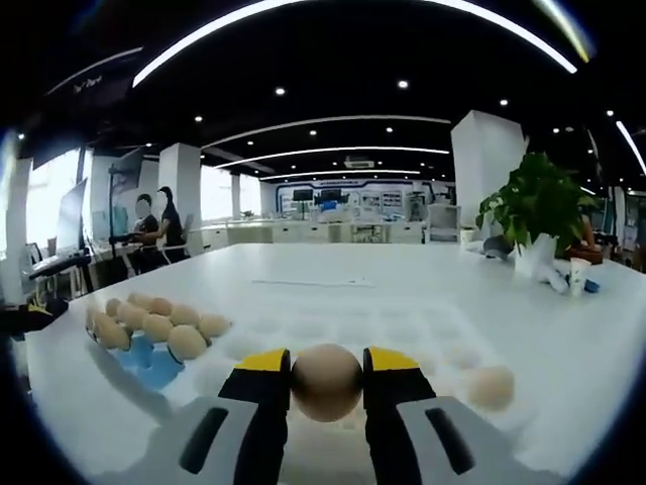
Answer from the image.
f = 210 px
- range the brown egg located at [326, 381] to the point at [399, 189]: 236 in
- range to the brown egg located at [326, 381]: 3 in
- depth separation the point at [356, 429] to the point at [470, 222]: 111 in
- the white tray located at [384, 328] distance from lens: 9 in
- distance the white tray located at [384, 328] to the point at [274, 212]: 236 in
